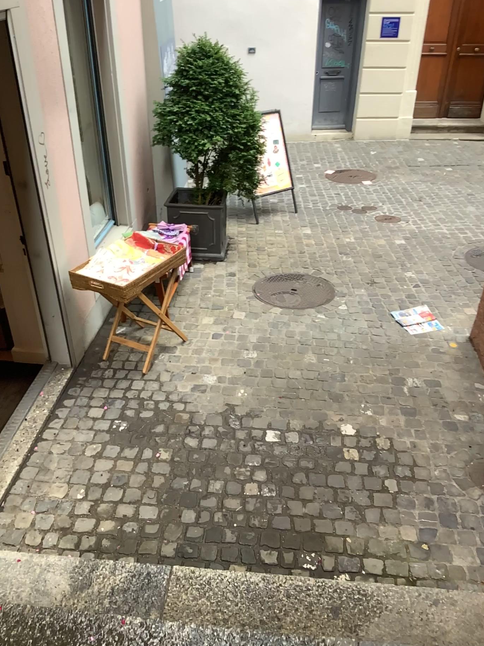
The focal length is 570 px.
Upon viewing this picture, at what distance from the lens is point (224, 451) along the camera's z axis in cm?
329

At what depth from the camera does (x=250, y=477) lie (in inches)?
123

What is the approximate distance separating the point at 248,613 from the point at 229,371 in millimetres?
1881

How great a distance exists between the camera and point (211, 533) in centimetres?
280

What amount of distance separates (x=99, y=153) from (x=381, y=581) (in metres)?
3.88

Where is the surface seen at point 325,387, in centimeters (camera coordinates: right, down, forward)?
(56, 43, 379)

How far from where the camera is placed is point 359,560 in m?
2.66

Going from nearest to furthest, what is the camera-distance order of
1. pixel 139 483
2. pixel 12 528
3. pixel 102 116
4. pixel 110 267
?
pixel 12 528, pixel 139 483, pixel 110 267, pixel 102 116

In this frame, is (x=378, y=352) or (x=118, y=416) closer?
(x=118, y=416)

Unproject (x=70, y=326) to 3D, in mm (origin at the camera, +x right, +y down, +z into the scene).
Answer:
(-1147, 22, 3785)

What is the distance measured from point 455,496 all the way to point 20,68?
324cm

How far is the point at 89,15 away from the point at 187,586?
158 inches

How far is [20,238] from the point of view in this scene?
3441 millimetres

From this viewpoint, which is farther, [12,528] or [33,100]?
[33,100]

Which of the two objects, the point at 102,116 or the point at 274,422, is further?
the point at 102,116

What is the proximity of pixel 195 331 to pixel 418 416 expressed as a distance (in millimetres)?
1756

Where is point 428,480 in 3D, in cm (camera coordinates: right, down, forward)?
(102, 86, 310)

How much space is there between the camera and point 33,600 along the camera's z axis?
7.63 feet

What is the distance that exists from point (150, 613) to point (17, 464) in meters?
1.31

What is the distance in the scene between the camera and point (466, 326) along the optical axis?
442cm

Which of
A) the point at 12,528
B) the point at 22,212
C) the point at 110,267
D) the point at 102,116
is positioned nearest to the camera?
the point at 12,528

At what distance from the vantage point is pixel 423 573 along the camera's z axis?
8.48 ft

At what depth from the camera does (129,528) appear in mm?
2823
